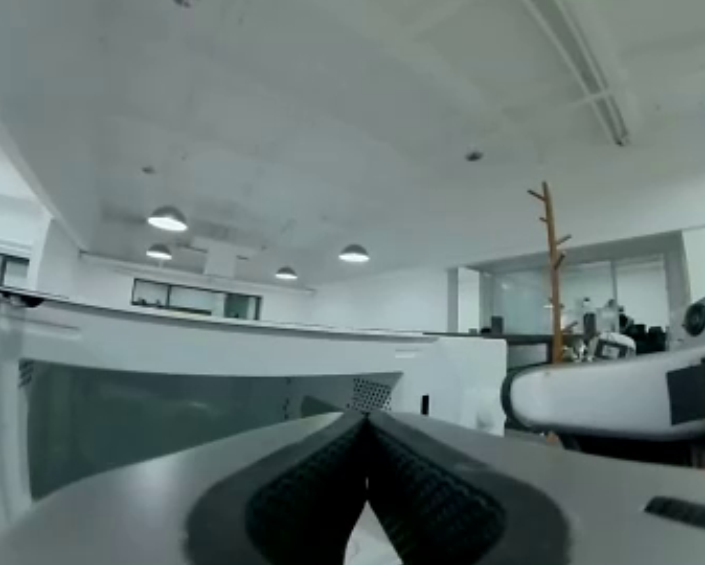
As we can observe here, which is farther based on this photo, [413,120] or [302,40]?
[413,120]

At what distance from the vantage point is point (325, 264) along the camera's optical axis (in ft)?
21.189

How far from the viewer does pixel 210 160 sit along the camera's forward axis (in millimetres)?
4474

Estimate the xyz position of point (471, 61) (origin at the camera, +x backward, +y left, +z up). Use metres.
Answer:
(-2.579, -1.168, 2.164)

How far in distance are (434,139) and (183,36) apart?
10.457 feet

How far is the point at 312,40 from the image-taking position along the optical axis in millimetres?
2510

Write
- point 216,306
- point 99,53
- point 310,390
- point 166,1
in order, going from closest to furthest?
point 310,390, point 166,1, point 99,53, point 216,306

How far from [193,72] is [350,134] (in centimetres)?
207.2

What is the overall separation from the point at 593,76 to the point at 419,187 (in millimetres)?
3196

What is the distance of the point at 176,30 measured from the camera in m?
2.261

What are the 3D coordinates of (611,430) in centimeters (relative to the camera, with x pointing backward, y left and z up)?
(-9.1, -9.4, -5.6)

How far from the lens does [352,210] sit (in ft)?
19.721

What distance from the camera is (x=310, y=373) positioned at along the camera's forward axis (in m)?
0.223

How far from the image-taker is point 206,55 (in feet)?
8.557

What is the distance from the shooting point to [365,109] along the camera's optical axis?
3.469m

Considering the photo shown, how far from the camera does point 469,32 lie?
224.4cm

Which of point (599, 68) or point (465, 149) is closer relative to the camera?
point (599, 68)

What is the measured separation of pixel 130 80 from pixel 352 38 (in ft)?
8.365

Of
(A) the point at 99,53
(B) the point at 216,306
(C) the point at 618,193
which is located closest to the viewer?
(A) the point at 99,53

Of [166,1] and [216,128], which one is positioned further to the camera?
[216,128]

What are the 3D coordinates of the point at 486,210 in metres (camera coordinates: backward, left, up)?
(-4.533, -2.050, 1.095)

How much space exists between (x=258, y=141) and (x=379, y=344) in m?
4.550

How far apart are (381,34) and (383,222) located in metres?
3.700
